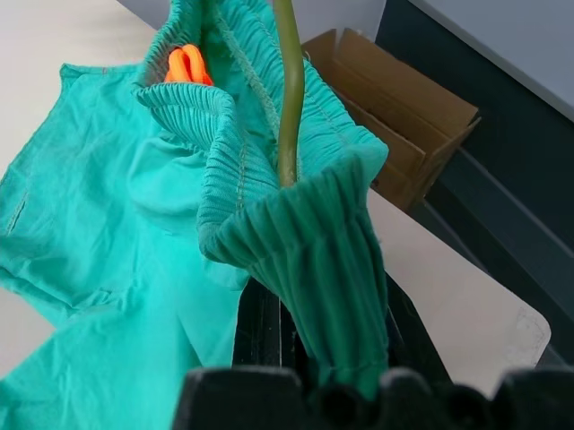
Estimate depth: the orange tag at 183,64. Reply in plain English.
The distance between the lens and the orange tag at 183,64 is 12.3 cm.
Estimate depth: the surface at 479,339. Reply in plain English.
The distance between the lens and the surface at 479,339 is 25.1 cm.
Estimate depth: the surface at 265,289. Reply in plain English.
The distance between the lens and the surface at 265,289 is 6.9 cm.
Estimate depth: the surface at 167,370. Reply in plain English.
The distance between the lens and the surface at 167,370 is 20.6 cm.
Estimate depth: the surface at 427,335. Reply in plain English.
The distance between the lens and the surface at 427,335 is 6.5 cm.
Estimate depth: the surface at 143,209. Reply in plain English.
The distance between the lens and the surface at 143,209 is 22.7 cm.
